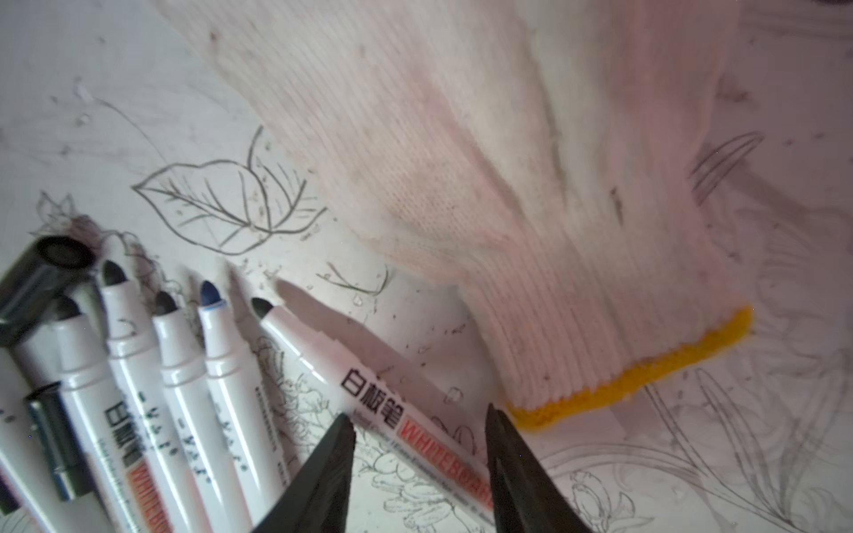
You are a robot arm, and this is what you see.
How do I reposition the tool tip sideways and up or down so it's aimed at the black cap at (x=69, y=472), in centimetres? Return JSON. Use signs: + is right and down.
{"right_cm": -11.5, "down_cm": 1.4}

